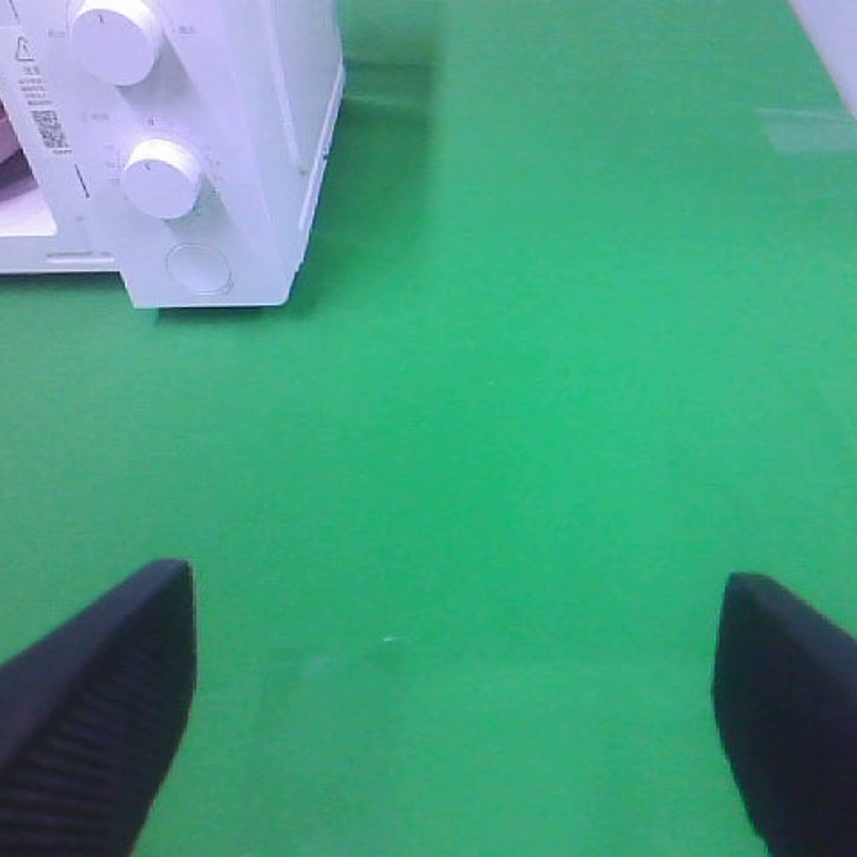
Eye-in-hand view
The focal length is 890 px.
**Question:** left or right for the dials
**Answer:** left

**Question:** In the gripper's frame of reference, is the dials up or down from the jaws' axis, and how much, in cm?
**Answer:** up: 1.6 centimeters

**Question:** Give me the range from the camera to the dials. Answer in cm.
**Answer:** 44.1 centimeters

